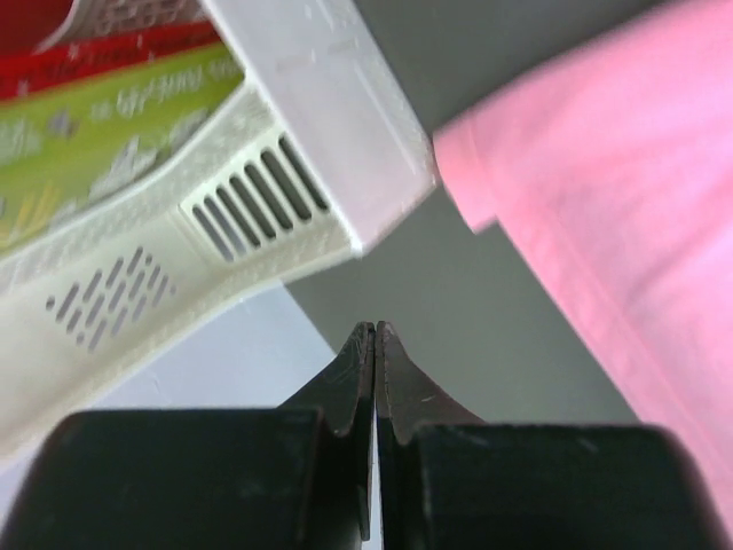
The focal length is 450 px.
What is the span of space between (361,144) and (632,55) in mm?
116

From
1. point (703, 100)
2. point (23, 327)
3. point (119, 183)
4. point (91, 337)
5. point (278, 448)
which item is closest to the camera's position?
point (278, 448)

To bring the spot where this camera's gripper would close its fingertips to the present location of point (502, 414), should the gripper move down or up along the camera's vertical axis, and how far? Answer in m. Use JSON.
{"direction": "down", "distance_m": 0.086}

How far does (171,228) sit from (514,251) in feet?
0.957

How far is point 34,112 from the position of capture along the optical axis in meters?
0.148

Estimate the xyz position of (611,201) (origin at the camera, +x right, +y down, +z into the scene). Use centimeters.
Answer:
(11.4, -3.6, 21.2)

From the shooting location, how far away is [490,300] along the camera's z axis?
0.932 feet

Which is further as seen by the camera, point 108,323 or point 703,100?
point 108,323

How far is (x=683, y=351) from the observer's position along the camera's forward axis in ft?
0.768

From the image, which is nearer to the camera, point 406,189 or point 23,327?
point 406,189

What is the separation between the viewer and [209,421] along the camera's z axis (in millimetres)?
34

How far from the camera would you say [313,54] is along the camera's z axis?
19.6cm

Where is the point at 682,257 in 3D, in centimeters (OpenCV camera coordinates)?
(14.6, -0.9, 20.9)

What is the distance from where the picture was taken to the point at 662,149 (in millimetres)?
190

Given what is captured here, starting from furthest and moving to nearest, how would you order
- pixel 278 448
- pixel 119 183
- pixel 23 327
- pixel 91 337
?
pixel 91 337, pixel 23 327, pixel 119 183, pixel 278 448

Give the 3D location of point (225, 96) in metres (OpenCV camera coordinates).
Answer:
(-0.068, -0.082, 0.204)

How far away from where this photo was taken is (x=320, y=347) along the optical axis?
1.371 ft

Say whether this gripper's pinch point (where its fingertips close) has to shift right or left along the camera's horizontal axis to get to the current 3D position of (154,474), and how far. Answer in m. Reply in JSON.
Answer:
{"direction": "left", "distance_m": 0.017}

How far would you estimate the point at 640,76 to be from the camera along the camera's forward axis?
0.181 metres

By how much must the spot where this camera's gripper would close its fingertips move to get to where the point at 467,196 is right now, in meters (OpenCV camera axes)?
(0.052, -0.063, 0.099)

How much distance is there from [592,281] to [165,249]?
0.330 meters

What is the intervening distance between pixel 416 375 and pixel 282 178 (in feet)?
0.820

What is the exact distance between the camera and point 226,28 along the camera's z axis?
0.547ft

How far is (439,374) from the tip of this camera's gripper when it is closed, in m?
0.215

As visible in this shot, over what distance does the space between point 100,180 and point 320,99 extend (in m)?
0.105

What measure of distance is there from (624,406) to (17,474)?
404 millimetres
